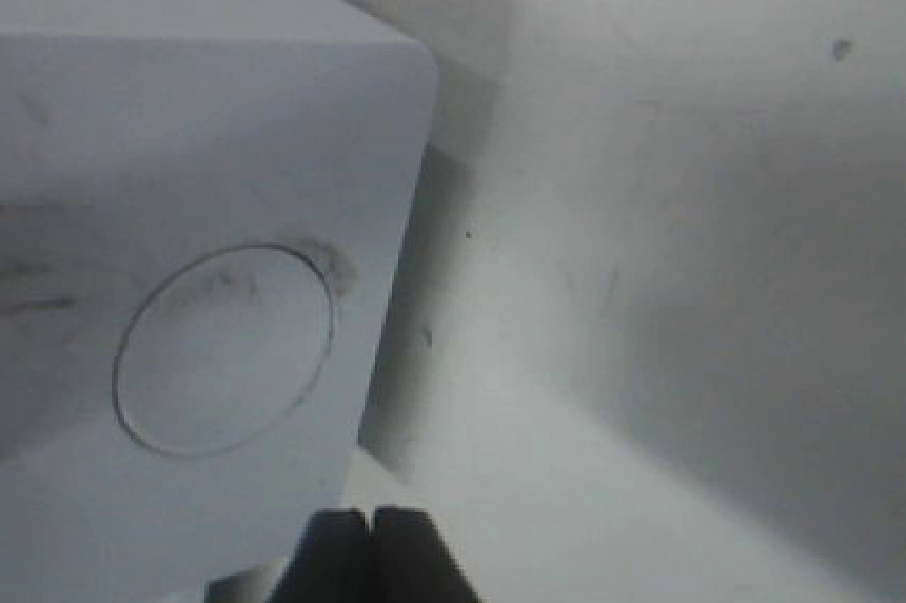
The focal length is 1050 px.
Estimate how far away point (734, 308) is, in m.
0.137
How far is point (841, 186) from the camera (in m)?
0.123
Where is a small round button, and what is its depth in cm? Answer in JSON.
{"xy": [226, 346], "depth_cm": 14.9}
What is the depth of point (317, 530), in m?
0.110
